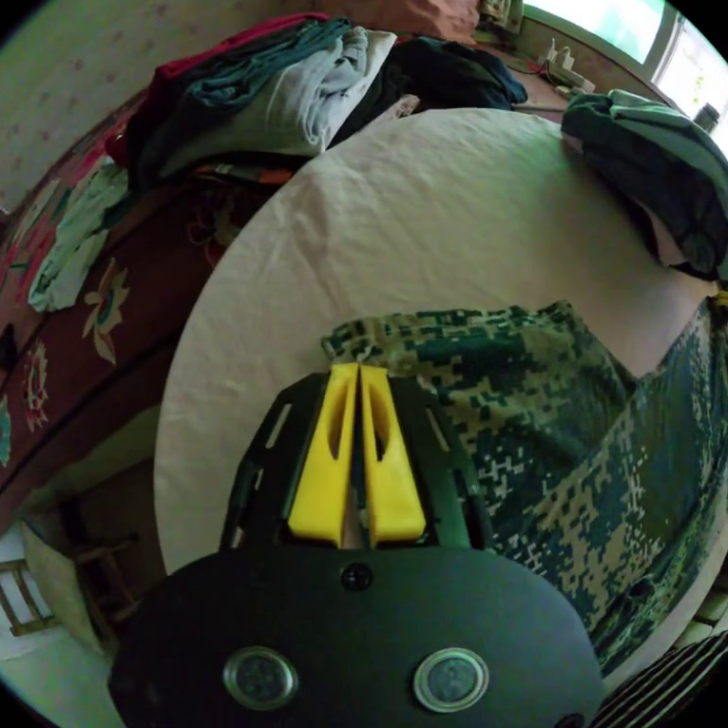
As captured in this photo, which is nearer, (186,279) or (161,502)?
(161,502)

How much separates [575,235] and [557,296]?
10.3 cm

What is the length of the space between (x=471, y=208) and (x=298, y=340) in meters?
0.22

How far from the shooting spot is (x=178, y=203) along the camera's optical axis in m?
0.33

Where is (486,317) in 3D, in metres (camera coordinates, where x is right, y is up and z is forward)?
(0.099, 0.038, 0.202)

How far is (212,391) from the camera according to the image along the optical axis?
201mm

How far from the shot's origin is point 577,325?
193 mm

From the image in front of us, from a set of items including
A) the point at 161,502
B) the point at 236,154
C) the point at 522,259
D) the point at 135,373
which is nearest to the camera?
the point at 161,502

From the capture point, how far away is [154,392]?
0.36 meters

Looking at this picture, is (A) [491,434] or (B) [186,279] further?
(B) [186,279]

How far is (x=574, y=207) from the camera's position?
0.783 feet

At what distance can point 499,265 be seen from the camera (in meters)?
0.22

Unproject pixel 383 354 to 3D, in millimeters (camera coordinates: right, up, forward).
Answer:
(15, 7, 202)

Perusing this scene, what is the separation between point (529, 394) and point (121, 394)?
546 mm

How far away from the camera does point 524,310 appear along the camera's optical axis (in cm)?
20.6

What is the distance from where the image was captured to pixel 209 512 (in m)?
0.18

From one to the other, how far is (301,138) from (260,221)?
10.9 centimetres

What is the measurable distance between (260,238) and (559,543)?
394mm

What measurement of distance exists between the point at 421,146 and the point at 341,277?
216 millimetres

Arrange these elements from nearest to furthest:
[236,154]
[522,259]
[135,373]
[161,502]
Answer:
[161,502] < [522,259] < [236,154] < [135,373]

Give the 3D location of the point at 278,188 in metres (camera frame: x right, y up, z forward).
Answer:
(-0.108, 0.225, 0.289)

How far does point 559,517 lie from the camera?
16.6cm

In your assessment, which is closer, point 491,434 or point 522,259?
point 491,434
